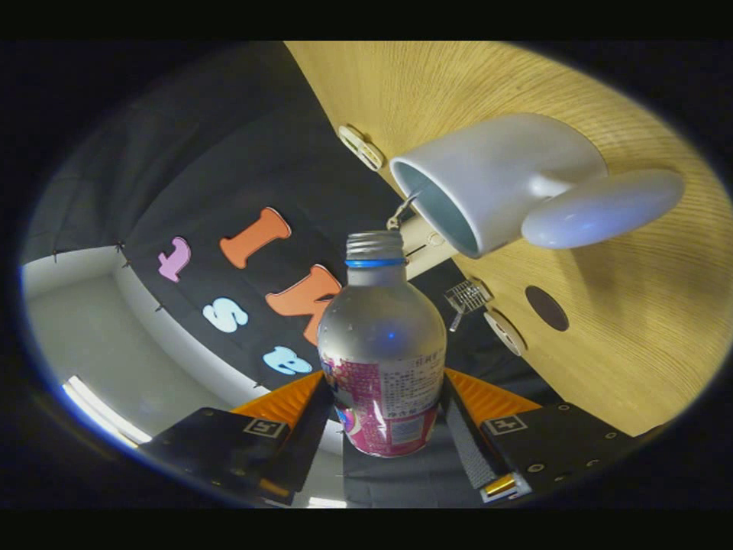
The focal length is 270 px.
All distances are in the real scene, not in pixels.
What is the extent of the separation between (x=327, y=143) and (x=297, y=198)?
0.735 feet

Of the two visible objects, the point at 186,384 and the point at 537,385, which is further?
the point at 186,384

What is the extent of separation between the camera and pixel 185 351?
106.9cm

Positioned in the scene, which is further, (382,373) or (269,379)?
(269,379)

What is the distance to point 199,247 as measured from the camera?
72.7 centimetres

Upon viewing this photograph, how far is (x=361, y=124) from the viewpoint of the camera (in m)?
0.32

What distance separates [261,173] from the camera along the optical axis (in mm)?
627

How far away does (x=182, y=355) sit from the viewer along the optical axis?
108.9 centimetres

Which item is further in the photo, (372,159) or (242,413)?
(372,159)

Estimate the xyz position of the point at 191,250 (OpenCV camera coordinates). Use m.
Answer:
(-0.605, -0.126, 0.734)

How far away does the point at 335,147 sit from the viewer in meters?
0.59

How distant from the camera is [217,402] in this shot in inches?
47.42

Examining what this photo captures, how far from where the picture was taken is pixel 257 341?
0.85 m

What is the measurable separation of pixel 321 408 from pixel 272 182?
2.373 feet

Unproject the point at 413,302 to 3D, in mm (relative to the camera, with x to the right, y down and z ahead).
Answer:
(19, 14, 107)

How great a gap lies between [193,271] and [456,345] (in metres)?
1.00

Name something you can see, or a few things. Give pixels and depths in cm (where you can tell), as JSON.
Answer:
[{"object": "tabletop", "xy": [645, 321]}, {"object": "bottle", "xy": [382, 344], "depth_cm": 9.5}]

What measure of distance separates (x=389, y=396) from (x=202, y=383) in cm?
165.9
